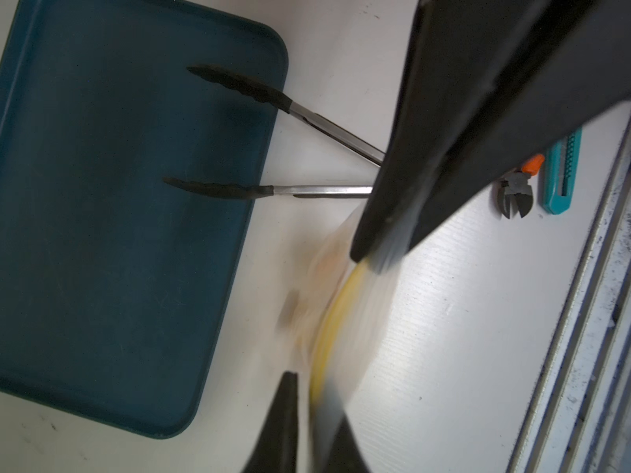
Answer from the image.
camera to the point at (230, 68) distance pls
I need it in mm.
257
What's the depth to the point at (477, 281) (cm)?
26.2
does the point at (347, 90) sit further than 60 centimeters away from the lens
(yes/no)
no
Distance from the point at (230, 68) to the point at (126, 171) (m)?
0.139
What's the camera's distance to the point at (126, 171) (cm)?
25.2
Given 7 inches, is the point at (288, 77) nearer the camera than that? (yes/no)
no
